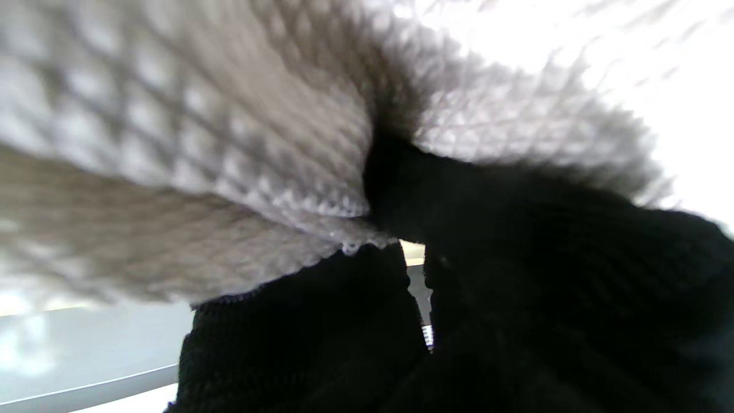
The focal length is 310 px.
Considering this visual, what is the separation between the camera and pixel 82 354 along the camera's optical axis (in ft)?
1.385

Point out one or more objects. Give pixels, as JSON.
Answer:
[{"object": "black glove", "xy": [516, 287]}]

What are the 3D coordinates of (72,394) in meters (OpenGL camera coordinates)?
(-0.400, -0.255, -0.411)

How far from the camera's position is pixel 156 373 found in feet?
1.453

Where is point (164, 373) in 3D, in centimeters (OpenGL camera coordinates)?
(-29.7, -24.3, -44.7)

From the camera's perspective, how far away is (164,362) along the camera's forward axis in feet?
1.482

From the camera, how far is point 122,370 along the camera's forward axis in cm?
43.5

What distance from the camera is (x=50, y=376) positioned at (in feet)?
1.334

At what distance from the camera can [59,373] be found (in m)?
0.410

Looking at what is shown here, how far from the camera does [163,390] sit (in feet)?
1.436

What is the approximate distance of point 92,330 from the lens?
42.9 centimetres
